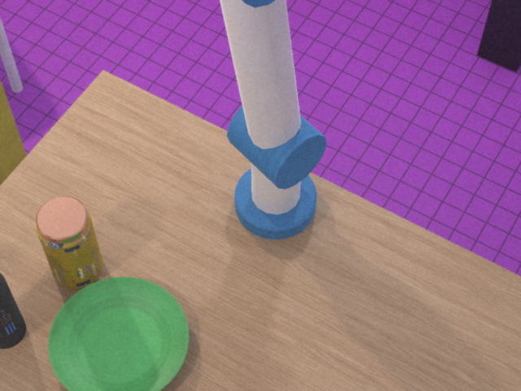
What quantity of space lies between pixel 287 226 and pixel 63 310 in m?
0.364

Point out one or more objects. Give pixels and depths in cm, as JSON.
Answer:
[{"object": "jar", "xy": [69, 242], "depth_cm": 142.9}]

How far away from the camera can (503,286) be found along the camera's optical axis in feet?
5.066

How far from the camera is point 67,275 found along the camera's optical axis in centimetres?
150.0

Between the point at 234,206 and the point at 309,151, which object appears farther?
the point at 234,206

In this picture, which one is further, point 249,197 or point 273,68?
point 249,197

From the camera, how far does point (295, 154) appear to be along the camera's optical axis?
141.7cm

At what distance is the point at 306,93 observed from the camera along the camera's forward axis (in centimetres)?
261.7

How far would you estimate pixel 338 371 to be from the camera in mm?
1470

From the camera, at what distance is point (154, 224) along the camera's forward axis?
1.605m

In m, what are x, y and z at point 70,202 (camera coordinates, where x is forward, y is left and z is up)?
(1.447, 0.274, -0.010)

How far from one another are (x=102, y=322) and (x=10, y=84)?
1258mm

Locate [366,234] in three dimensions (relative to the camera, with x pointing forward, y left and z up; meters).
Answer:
(1.595, -0.169, -0.061)

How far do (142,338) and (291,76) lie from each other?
1.530 ft

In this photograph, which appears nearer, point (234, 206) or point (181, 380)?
point (181, 380)

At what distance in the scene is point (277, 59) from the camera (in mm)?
1240

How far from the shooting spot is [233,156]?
1.676m

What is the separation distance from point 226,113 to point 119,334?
3.833 feet
